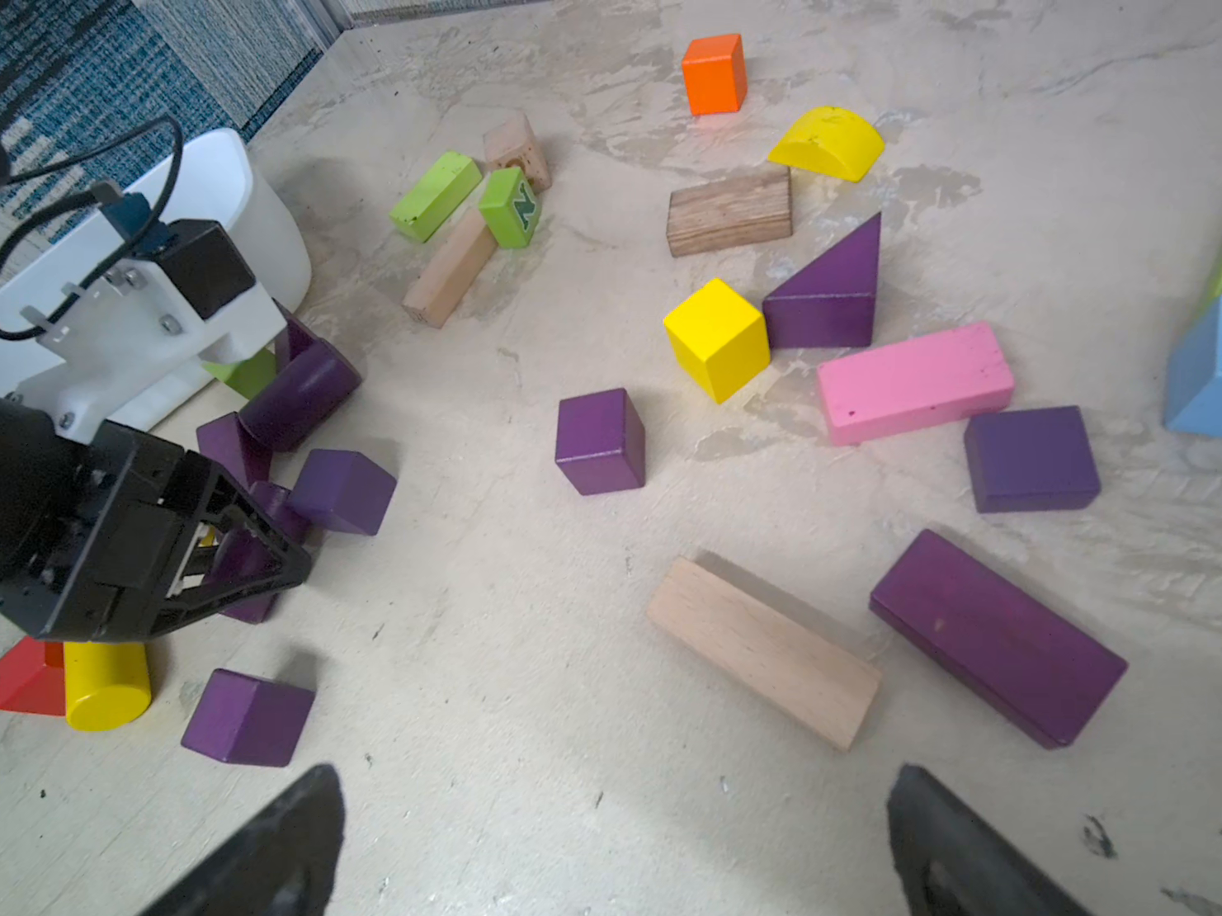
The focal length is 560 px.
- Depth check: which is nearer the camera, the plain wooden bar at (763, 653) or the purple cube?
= plain wooden bar
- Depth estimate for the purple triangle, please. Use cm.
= 21.5
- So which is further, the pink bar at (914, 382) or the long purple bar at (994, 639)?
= pink bar
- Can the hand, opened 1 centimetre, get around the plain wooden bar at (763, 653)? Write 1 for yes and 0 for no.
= 0
